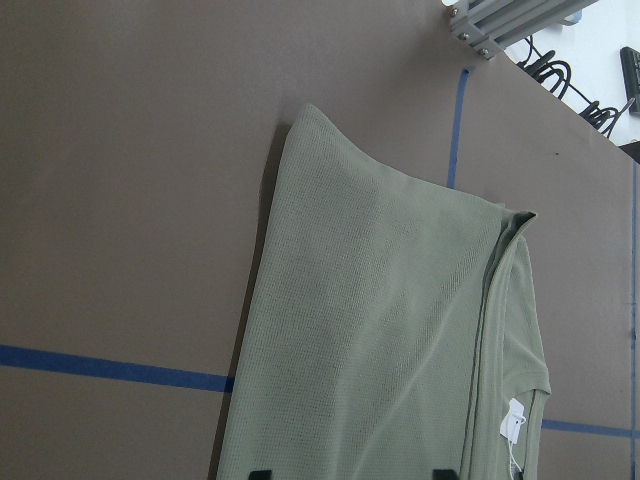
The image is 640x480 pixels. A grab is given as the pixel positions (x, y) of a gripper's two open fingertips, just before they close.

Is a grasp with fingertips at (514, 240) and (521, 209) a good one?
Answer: No

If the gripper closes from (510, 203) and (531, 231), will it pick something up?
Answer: Yes

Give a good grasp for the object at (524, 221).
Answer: [[502, 219], [527, 247]]

